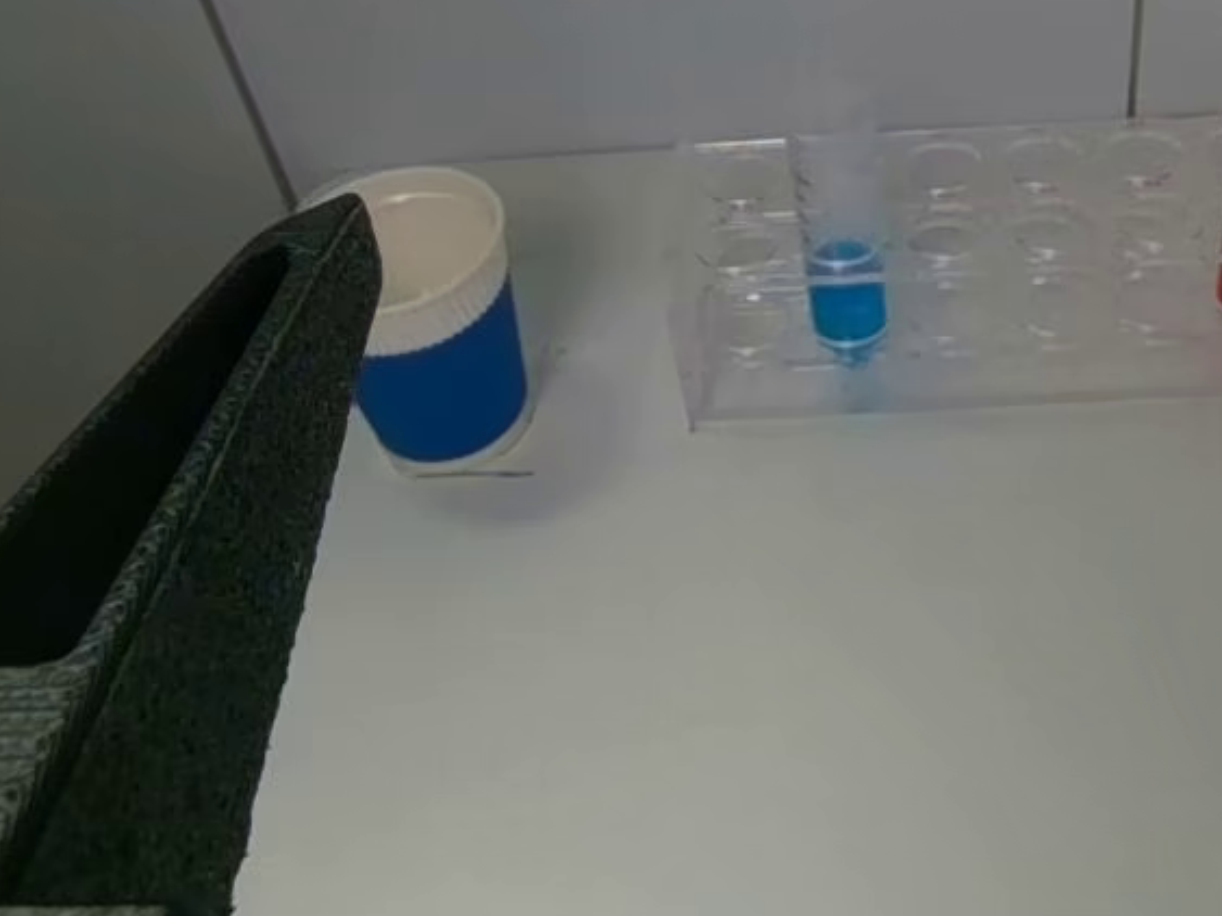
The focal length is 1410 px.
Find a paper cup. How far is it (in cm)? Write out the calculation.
Position in the image: (443, 357)
Edges: (401, 170), (463, 465)
Apparent size = √((463 - 401)² + (465 - 170)²) = 301 px
Actual size ≈ 10.9 cm
Depth = focal length × actual size / apparent size = 1410 × 10.9 / 301 = 51.1 cm
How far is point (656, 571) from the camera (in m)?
0.473
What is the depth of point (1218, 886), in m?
0.377
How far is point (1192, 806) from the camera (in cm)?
39.4
